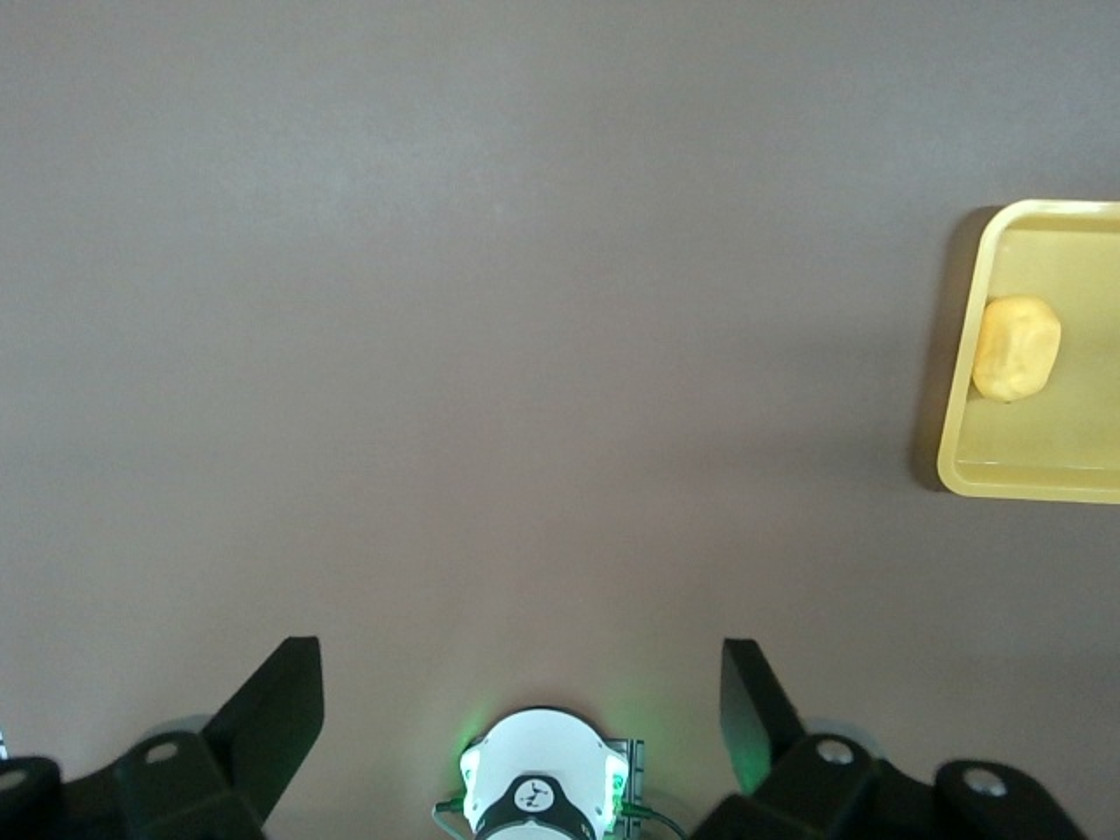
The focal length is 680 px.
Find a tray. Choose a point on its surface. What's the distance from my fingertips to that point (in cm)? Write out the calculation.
Where the fingertips would meet: at (522, 683), depth ~ 16.4 cm
Tray: at (1047, 445), depth ~ 62.5 cm
Ahead = object depth - fingertip depth = 62.5 - 16.4 = 46.1 cm
Right of the fingertips ~ 45.9 cm
Down from the fingertips ~ -4.6 cm
Distance = sqrt(ahead**2 + right**2 + down**2) = sqrt(46.1**2 + 45.9**2 + (-4.6)**2) = 65.2 cm
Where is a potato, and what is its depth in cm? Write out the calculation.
Location: (1021, 328)
Edges: (1008, 402), (1026, 297)
Size in the image = sqrt((1026 - 1008)**2 + (402 - 297)**2) = 107 px
True size ~ 9.0 cm
Distance = focal length * true size / size in the image = 680 * 9.0 / 107 = 57.2 cm
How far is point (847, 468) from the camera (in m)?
0.643
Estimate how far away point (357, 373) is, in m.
0.653
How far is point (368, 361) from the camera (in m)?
0.649
